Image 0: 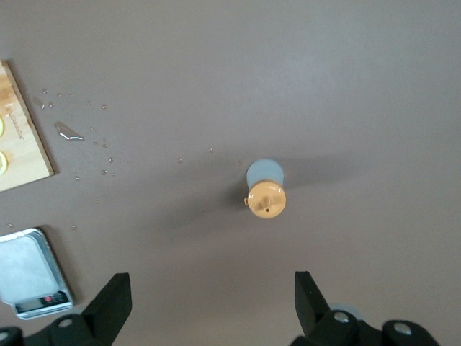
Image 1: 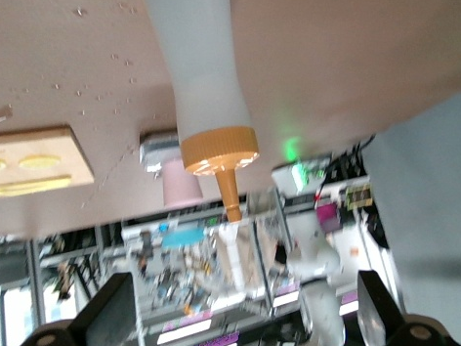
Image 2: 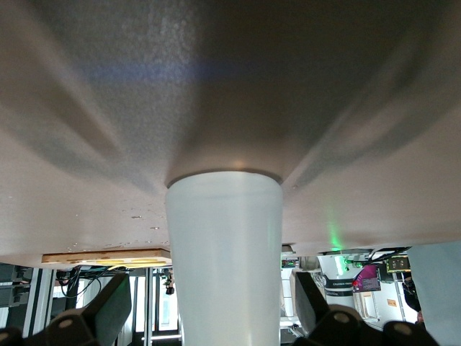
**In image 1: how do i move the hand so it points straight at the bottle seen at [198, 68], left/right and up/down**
About 0.040 m left and 0.096 m up.

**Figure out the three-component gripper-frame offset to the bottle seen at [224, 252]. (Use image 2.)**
Go 0.007 m right, 0.023 m up and 0.021 m back.

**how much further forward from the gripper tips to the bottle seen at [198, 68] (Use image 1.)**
About 0.116 m.

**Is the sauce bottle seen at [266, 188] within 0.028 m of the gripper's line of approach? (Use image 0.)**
no

